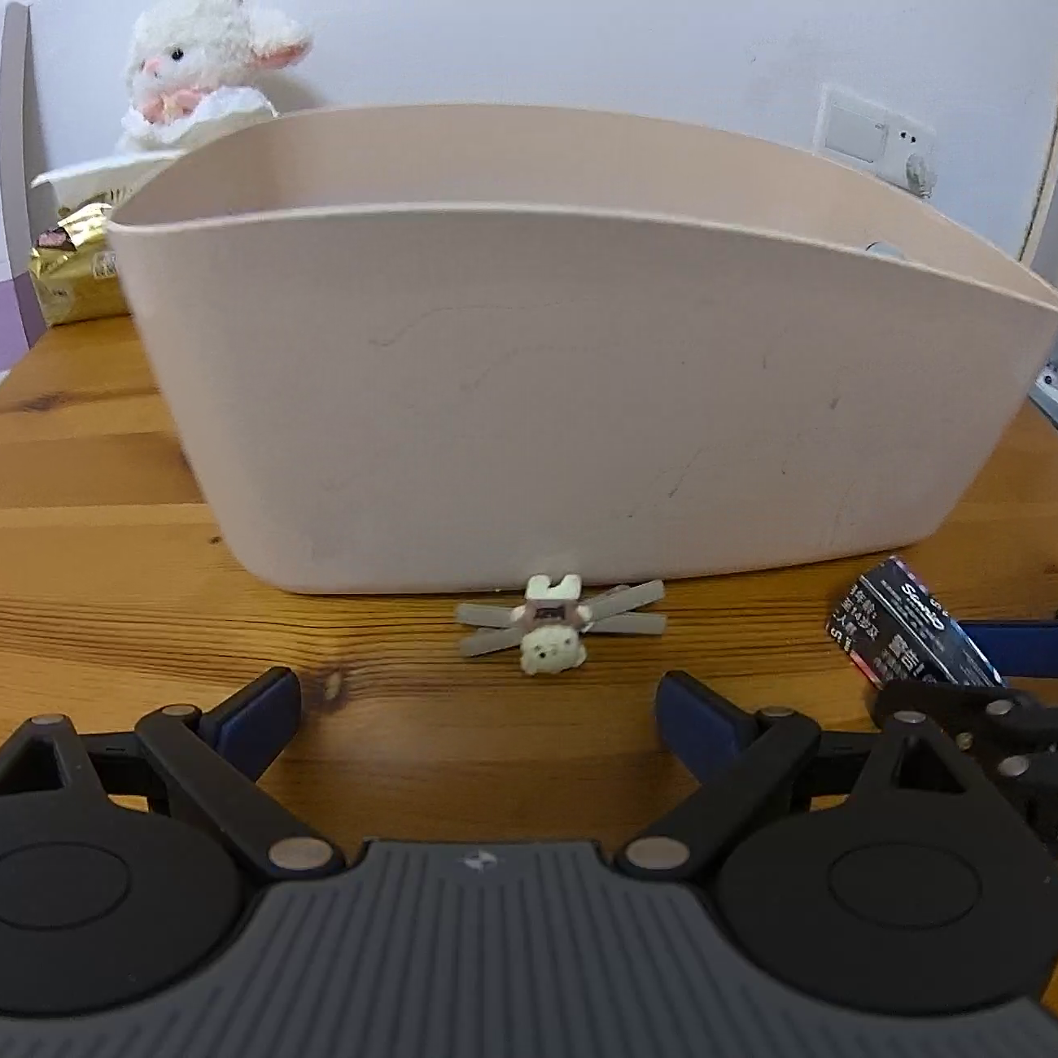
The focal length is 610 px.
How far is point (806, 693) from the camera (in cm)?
16.0
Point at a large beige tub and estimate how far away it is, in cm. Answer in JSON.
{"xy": [560, 366], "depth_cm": 11.2}
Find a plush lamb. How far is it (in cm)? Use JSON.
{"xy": [202, 74], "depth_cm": 31.9}
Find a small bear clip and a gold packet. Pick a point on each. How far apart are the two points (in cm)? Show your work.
Small bear clip: pixel (553, 632), depth ≈ 16.2 cm
Gold packet: pixel (71, 273), depth ≈ 30.3 cm
Gap in the image plane ≈ 34.5 cm
Depth gap = 30.3 - 16.2 = 14.1 cm
Total distance = √(gap in the image plane² + depth gap²) = √(34.5² + 14.1²) = 37.3 cm
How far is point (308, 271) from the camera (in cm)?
9.4
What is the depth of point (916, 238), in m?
0.199
